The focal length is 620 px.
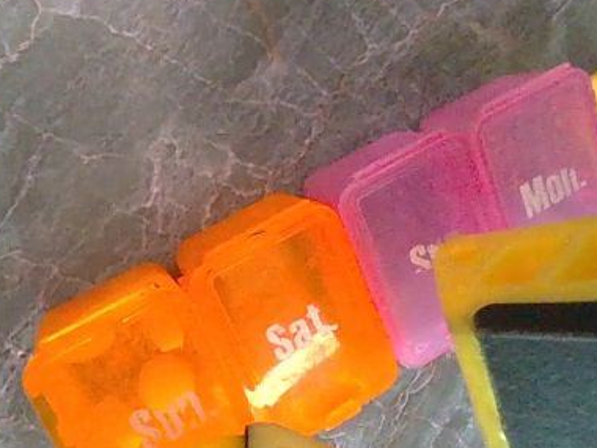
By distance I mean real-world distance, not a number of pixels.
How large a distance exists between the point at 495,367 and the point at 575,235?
0.83 inches

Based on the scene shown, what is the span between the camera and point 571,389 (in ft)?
0.238

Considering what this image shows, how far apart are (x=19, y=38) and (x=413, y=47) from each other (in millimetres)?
78

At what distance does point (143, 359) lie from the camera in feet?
0.319

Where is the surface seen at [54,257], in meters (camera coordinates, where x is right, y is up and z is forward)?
(-0.046, -0.006, 0.112)

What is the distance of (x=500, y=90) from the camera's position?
12.4 cm

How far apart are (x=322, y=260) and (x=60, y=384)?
4.7cm

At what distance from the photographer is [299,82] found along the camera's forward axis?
0.124 m

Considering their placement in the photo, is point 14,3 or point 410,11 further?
point 410,11

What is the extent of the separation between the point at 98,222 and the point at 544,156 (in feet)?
0.280

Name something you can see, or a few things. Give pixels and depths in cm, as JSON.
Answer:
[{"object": "containers", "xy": [302, 323], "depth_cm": 10.7}, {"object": "round orange pill", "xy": [164, 378], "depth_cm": 9.9}]

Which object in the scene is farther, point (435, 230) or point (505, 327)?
point (435, 230)

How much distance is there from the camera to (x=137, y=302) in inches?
3.81

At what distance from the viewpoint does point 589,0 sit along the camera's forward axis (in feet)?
0.482

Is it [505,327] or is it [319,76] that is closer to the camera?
[505,327]

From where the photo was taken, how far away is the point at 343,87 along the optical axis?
128mm

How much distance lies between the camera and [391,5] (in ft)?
0.422

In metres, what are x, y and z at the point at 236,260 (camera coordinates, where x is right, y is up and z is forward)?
(-0.010, -0.006, 0.102)
